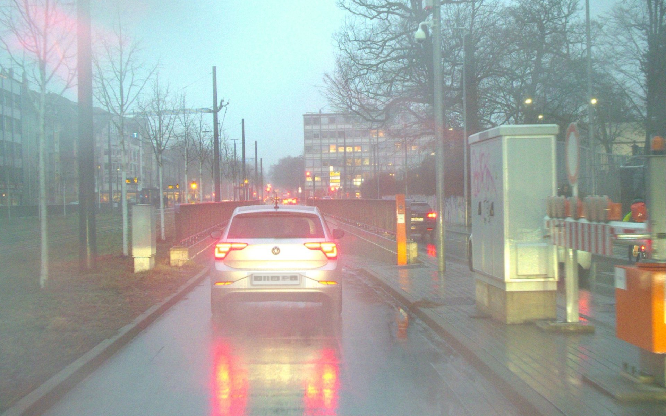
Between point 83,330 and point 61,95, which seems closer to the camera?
point 83,330

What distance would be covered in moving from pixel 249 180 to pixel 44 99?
6244mm

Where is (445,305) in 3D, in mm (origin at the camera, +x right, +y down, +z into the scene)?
(1505, 1327, 15653)

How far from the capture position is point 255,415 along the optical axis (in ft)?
46.7

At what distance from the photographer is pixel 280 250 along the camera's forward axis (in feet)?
47.1

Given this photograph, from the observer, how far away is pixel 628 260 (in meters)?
9.80

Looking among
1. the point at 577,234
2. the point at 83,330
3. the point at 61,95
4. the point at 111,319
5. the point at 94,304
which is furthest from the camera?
the point at 61,95

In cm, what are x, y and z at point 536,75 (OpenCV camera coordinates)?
(192, -119, 1107)

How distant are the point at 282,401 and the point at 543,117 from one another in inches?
203

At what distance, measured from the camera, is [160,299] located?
17020mm

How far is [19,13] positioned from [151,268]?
7.20 metres

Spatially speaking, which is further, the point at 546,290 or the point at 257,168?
the point at 257,168

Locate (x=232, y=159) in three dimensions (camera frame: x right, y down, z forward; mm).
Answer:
(-1163, -516, 14103)

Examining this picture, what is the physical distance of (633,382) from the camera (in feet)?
27.2

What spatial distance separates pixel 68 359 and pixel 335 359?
4706mm

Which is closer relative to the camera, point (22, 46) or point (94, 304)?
point (94, 304)

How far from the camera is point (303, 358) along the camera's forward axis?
14.3 meters

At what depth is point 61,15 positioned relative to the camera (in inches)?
758

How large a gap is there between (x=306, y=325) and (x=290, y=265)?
0.75 metres

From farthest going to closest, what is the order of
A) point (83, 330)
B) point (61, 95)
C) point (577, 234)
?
point (61, 95) > point (83, 330) > point (577, 234)

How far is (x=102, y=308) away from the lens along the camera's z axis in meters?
15.6

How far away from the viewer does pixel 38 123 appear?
62.8 ft

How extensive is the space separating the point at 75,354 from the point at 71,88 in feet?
31.2
